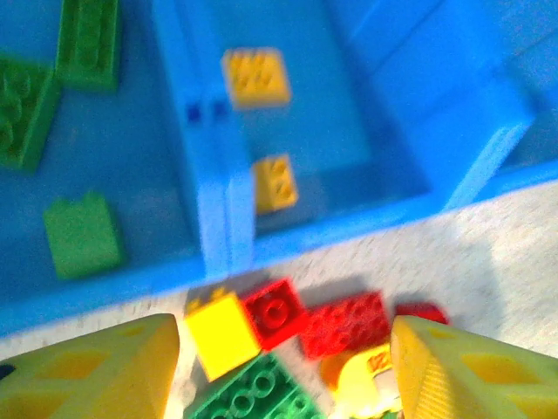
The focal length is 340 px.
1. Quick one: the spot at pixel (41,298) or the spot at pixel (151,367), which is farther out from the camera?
Looks like the spot at pixel (41,298).
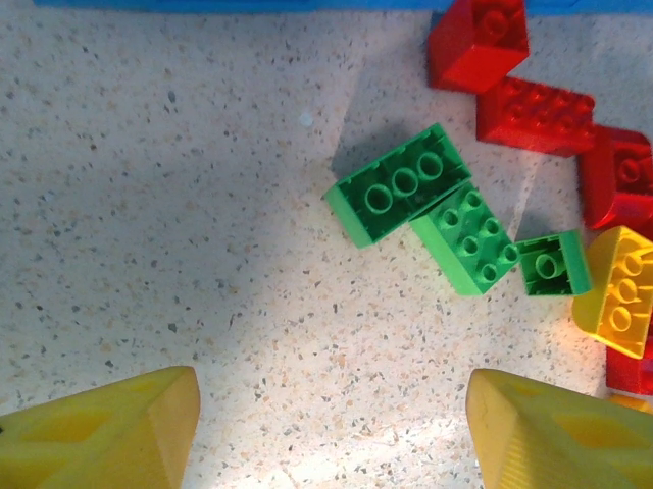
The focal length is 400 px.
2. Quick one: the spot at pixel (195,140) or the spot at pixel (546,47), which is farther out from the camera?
Looks like the spot at pixel (546,47).
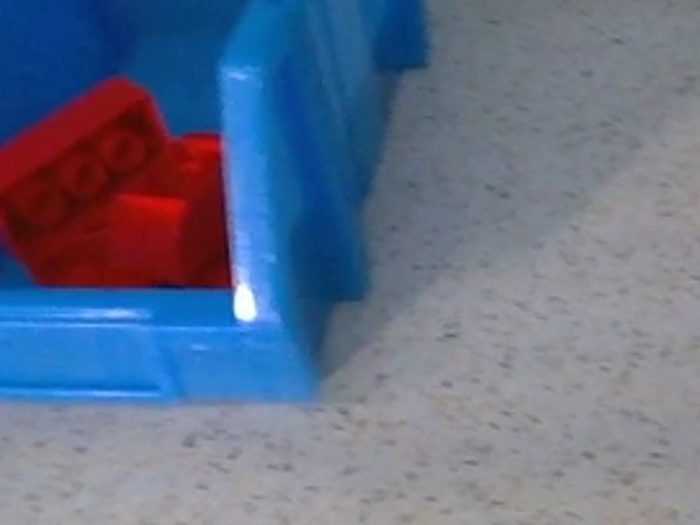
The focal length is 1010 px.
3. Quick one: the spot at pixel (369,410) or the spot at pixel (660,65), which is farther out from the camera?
Looks like the spot at pixel (660,65).
